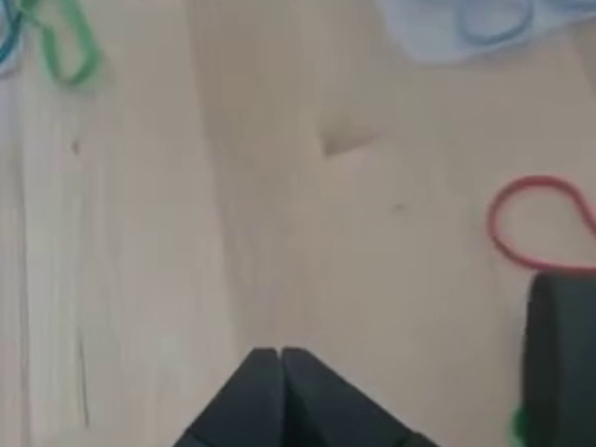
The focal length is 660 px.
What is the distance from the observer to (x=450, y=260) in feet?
0.77

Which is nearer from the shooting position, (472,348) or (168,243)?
(472,348)

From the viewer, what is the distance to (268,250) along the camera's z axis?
25.4 centimetres

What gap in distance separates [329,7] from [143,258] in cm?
13.0

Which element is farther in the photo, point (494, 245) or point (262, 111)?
point (262, 111)

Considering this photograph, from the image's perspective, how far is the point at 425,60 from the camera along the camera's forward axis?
0.866ft

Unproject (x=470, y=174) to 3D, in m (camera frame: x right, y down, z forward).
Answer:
(0.059, -0.017, 0.243)

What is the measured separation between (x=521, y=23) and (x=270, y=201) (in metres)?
0.11

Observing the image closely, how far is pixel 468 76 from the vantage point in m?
0.26

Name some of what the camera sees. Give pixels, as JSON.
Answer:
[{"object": "thick black band", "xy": [574, 378]}]

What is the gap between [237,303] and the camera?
0.818ft

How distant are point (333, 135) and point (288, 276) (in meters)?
0.06

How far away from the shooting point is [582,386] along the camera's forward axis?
193mm

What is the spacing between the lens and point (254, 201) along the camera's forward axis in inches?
10.38

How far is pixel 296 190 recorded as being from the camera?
0.853 ft

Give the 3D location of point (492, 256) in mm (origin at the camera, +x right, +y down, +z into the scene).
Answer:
(64, 11, 231)

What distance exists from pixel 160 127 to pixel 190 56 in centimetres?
3.6
